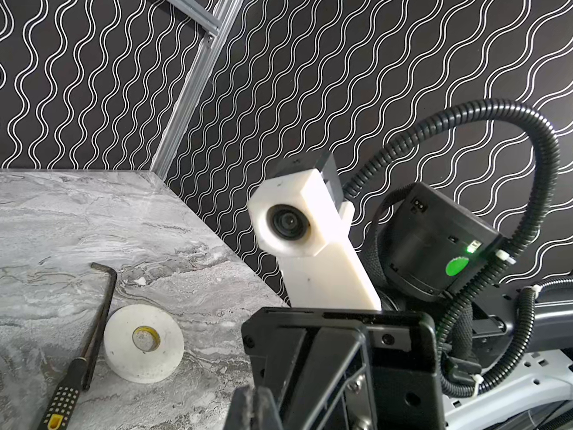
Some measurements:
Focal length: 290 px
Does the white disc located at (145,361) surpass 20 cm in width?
no

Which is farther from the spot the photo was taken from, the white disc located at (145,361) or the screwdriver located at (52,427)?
the white disc

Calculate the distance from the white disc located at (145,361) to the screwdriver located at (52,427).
5.1 in

